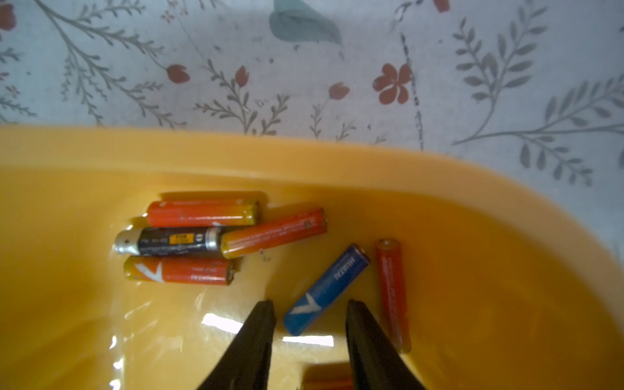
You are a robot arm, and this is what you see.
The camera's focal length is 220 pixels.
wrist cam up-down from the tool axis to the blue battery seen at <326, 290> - up 0.011 metres
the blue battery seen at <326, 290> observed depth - 0.093 metres
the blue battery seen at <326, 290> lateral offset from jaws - right 0.007 metres
